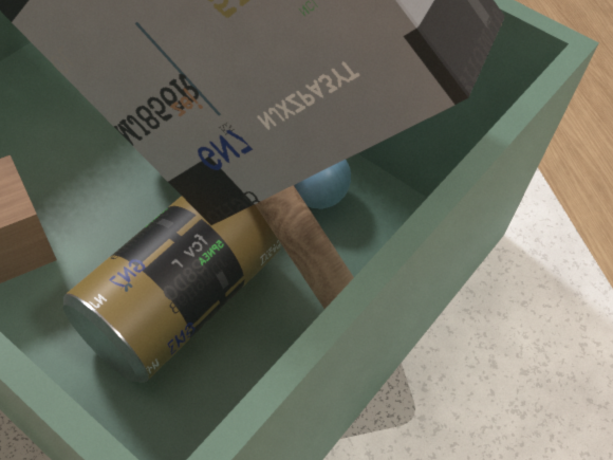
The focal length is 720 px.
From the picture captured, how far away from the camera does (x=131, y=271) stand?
1.272 ft

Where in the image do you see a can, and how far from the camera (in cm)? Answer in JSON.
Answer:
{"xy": [166, 286], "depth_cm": 38.8}

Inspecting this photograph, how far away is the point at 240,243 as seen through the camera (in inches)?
16.29

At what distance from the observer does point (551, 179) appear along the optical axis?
4.931 feet

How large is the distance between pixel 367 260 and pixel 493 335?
93 millimetres

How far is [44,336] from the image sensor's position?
435mm

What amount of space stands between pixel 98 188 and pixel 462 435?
0.951ft

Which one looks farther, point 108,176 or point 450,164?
point 108,176

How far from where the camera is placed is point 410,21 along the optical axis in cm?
24.3

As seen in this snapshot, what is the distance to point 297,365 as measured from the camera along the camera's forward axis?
0.253 metres

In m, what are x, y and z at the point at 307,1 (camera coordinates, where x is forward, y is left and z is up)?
(0.254, 0.000, 0.081)

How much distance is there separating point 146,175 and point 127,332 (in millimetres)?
165

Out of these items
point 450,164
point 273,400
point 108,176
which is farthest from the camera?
point 108,176

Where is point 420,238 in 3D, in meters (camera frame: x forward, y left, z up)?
(0.286, -0.045, -0.003)

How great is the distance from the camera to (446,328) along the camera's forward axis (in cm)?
45.5

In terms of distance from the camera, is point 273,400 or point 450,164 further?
point 450,164

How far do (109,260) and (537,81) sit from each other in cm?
24.3

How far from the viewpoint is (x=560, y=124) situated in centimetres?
159.4
